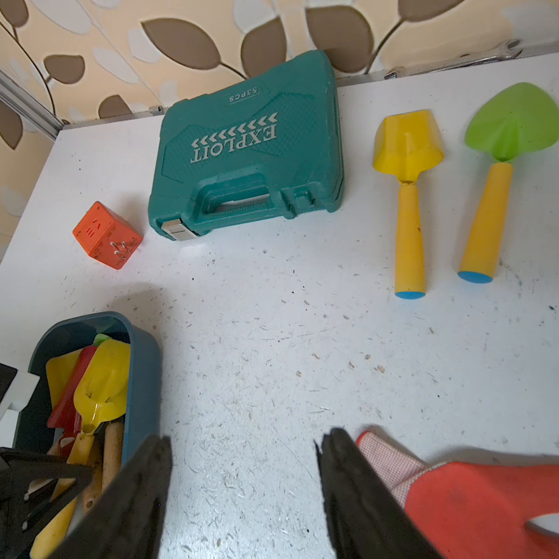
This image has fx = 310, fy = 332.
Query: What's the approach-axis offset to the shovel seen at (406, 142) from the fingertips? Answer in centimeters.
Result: Looks like 28.5 cm.
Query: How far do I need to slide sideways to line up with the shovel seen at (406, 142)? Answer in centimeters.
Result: About 17.1 cm right, I think.
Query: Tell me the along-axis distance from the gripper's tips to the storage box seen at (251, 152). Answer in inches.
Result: 12.7 in more.
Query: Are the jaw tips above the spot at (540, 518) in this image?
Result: Yes.
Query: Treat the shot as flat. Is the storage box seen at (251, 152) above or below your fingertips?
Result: The storage box seen at (251, 152) appears above the fingertips in the shot.
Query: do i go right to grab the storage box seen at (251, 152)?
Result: yes
